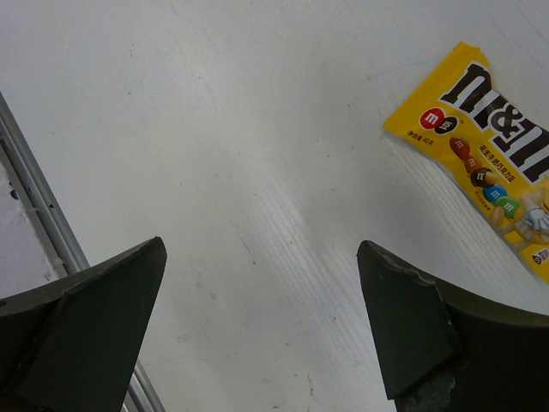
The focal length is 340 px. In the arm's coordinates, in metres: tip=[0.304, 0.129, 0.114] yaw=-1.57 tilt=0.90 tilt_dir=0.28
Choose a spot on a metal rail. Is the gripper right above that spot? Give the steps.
Metal rail: at (44, 215)
Spot straight below the gripper: (311, 230)
Offset right in the image ≈ -0.284 m
Offset up in the image ≈ 0.003 m
Image right, in the arm's axes = (cos(yaw), sin(yaw)) = (cos(-1.57), sin(-1.57)) = (0.001, -1.000)
Image up, in the arm's axes = (-sin(yaw), cos(yaw)) = (1.000, 0.001)
Move = offset right × image right + offset up × image up = -0.284 × (0.001, -1.000) + 0.003 × (1.000, 0.001) = (0.003, 0.284) m
New position = tip + move = (0.304, 0.129) + (0.003, 0.284) = (0.307, 0.413) m
Length of the move = √(0.003² + 0.284²) = 0.284 m
Lined up (within 0.02 m)? 0.284 ≥ 0.02, so no
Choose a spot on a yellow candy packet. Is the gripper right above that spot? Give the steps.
Yellow candy packet: at (489, 146)
Spot straight below the gripper: (311, 230)
Offset right in the image ≈ 0.104 m
Offset up in the image ≈ 0.052 m
Image right, in the arm's axes = (cos(yaw), sin(yaw)) = (cos(-1.57), sin(-1.57)) = (0.001, -1.000)
Image up, in the arm's axes = (-sin(yaw), cos(yaw)) = (1.000, 0.001)
Move = offset right × image right + offset up × image up = 0.104 × (0.001, -1.000) + 0.052 × (1.000, 0.001) = (0.052, -0.104) m
New position = tip + move = (0.304, 0.129) + (0.052, -0.104) = (0.356, 0.025) m
Length of the move = √(0.052² + (-0.104)²) = 0.116 m
Lined up (within 0.02 m)? 0.116 ≥ 0.02, so no
